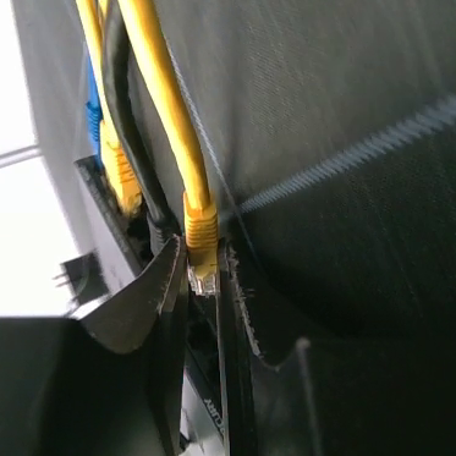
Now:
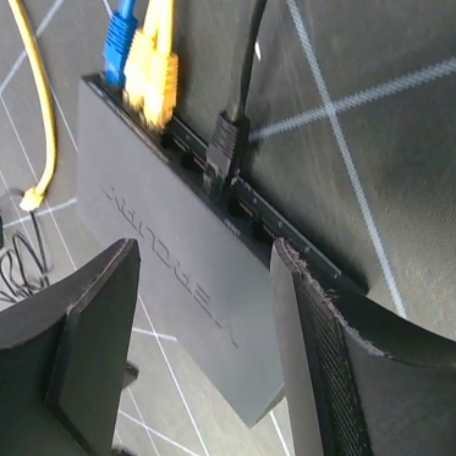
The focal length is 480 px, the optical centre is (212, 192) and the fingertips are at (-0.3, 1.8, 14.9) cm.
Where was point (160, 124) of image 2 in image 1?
[130, 210]
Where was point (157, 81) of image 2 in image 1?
[113, 169]
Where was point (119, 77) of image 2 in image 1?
[100, 163]
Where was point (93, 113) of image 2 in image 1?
[86, 195]
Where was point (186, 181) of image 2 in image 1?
[136, 272]
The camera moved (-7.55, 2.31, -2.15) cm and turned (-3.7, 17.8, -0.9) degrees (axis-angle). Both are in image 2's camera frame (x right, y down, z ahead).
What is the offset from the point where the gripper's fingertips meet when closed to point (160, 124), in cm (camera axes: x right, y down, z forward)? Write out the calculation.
Match in image 1: (130, 210)
Lens distortion: small
With the camera's turn undone = (130, 210) rotated by (3.7, -17.8, 0.9) degrees = (-38, 176)
Parallax in x = -38 - 160 = -198 px
Pixels from centre = -38 - 212 = -250 px
Depth = (focal length * move right - pixels from centre * move ahead) / parallax = (480 * (-7.55) - (-250) * (-2.15)) / (-198) = (-3624 - 537.5) / (-198) = -4161.5 / (-198) = 21.0 cm
Right of the camera = (x - centre x) * depth / focal length = (160 - 212) * 21.0 / 480 = -2.3 cm
Down from the camera = (y - centre y) * depth / focal length = (124 - 192) * 21.0 / 480 = -3.0 cm
From the fingertips = (right, down, depth) - fingertips = (-2.3, -3.0, 21.0) - (-0.3, 1.8, 14.9) = (-2.0, -4.8, 6.1) cm
Between the fingers? no
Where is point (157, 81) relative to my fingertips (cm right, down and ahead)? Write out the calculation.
Match in image 1: (113, 169)
Lens distortion: small
With the camera's turn undone = (113, 169) rotated by (3.7, -17.8, 0.9) degrees = (-60, 130)
Parallax in x = -60 - 157 = -217 px
Pixels from centre = -60 - 212 = -272 px
Depth = (focal length * move right - pixels from centre * move ahead) / parallax = (480 * (-7.55) - (-272) * (-2.15)) / (-217) = (-3624 - 584.8) / (-217) = -4208.8 / (-217) = 19.4 cm
Right of the camera = (x - centre x) * depth / focal length = (157 - 212) * 19.4 / 480 = -2.2 cm
Down from the camera = (y - centre y) * depth / focal length = (81 - 192) * 19.4 / 480 = -4.5 cm
From the fingertips = (right, down, depth) - fingertips = (-2.2, -4.5, 19.4) - (-0.3, 1.8, 14.9) = (-1.9, -6.3, 4.5) cm
Between the fingers? no
